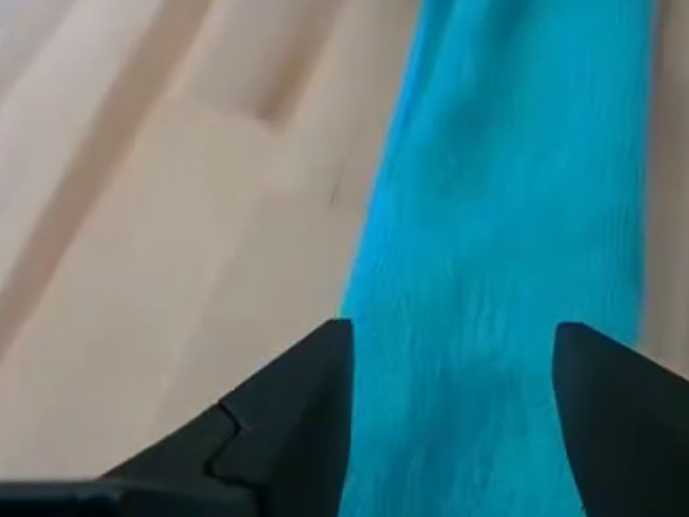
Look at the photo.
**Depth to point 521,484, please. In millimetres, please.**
161 millimetres.

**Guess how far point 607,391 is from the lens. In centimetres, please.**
8 centimetres.

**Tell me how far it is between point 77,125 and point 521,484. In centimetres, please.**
17 centimetres.

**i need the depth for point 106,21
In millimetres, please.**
231 millimetres.

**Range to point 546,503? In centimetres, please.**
16 centimetres.

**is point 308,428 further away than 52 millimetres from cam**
Yes.

